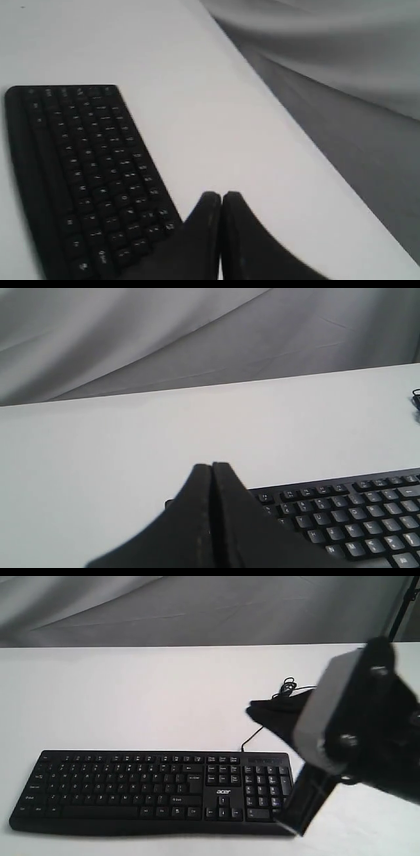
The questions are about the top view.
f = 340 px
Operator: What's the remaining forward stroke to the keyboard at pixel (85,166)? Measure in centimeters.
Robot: 25.9 centimeters.
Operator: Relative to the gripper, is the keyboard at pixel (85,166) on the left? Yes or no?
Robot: Yes.
